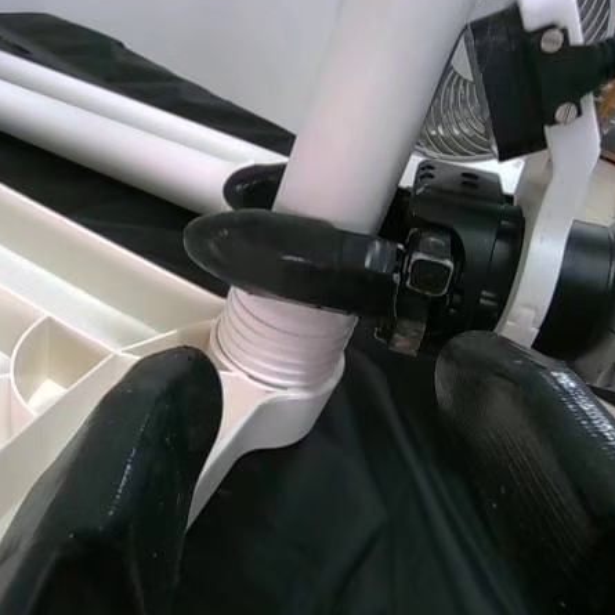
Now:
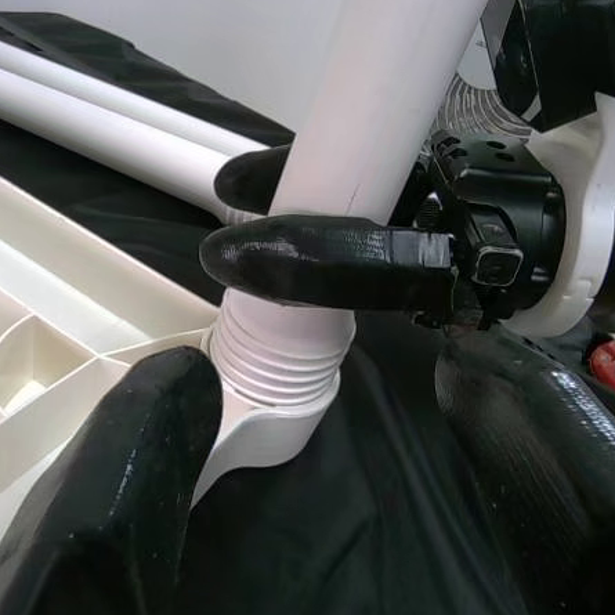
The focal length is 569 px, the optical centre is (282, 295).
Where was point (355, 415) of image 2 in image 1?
[364, 422]
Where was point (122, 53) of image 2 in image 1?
[112, 53]
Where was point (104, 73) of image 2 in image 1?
[95, 76]
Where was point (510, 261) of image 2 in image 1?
moved
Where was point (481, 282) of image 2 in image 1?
moved
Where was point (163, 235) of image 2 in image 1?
[163, 243]
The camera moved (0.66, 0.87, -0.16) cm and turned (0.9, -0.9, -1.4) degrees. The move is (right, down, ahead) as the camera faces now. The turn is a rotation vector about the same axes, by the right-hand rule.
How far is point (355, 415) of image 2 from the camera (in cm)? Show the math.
In image 1: (364, 422)
Lens distortion: small
Without the rotation = (364, 422) rotated by (-0.9, 0.9, 1.4) degrees = (370, 434)
Shift in y = 434 − 415 = 19 px
Pixels from centre = 434 − 295 = 139 px
Depth = (focal length × move down − pixels from centre × move ahead) ÷ shift = (569 × 0.87 − 139 × (-0.16)) ÷ 19 = (495.03 − (-22.24)) ÷ 19 = 517.27 ÷ 19 = 27.2 cm
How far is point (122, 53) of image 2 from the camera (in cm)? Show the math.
In image 1: (112, 53)
Lens distortion: small
Without the rotation = (112, 53) rotated by (-0.9, 0.9, 1.4) degrees = (129, 61)
Shift in y = 61 − 53 = 8 px, too small to triangulate
Depth ≈ 55.7 cm
